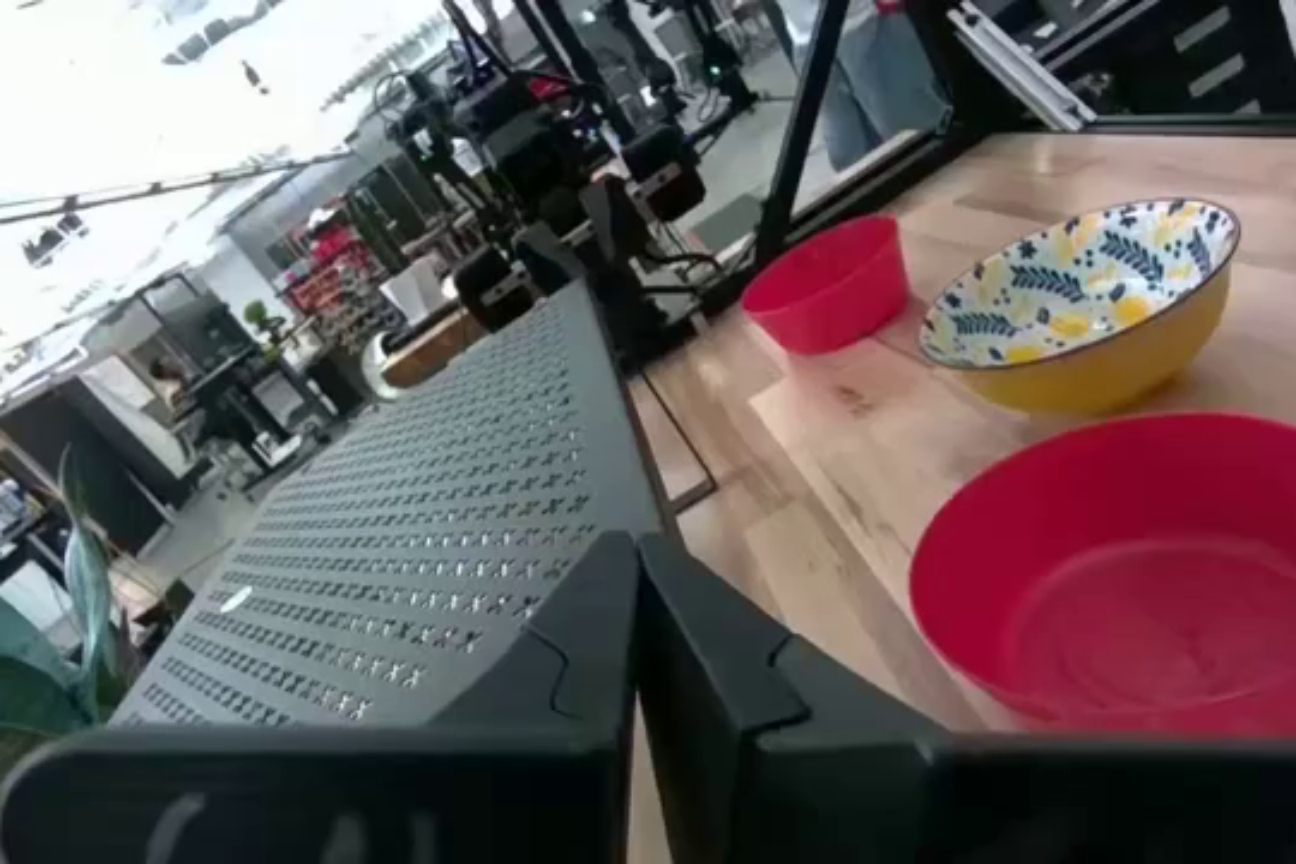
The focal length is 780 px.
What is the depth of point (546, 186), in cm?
56.4
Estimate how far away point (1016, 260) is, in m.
0.385
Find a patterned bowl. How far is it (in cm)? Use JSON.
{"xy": [1078, 315], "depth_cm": 37.2}
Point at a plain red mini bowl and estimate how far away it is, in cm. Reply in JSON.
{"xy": [826, 296], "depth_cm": 51.8}
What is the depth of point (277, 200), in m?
4.456
